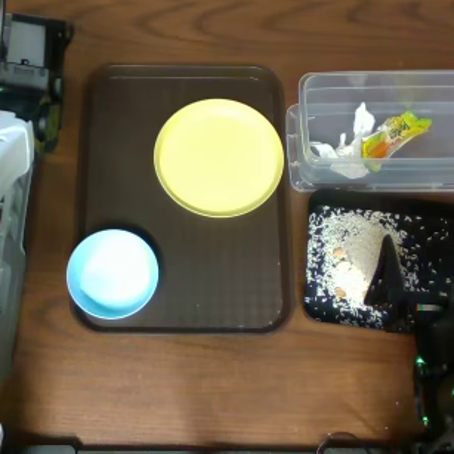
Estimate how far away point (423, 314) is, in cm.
68.7
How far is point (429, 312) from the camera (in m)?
0.69
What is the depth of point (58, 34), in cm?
69.3
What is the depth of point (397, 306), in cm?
69.3
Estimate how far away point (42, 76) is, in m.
0.68
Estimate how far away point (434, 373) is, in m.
0.68
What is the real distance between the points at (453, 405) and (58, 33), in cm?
52.0
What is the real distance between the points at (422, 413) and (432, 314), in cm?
9.9
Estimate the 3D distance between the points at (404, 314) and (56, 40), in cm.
45.1
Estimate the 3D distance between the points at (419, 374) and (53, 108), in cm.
45.5
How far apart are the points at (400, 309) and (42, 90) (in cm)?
42.6
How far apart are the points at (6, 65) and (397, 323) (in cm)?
48.2
